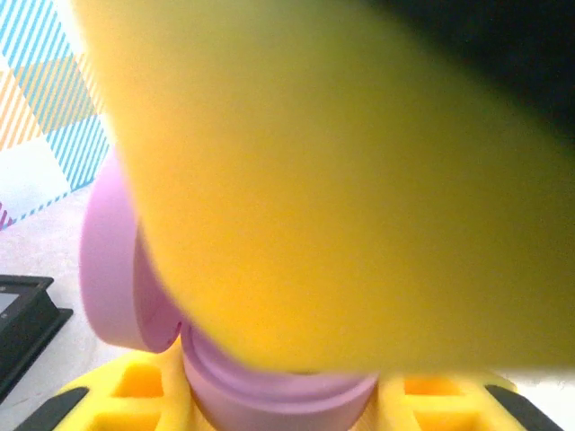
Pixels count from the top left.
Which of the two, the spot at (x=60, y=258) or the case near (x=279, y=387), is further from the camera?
the spot at (x=60, y=258)
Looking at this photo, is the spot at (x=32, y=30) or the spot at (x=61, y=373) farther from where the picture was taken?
the spot at (x=32, y=30)
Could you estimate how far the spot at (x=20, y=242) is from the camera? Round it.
roughly 41 centimeters
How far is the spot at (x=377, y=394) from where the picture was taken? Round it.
roughly 6 centimeters
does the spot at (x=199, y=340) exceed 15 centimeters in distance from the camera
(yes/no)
no
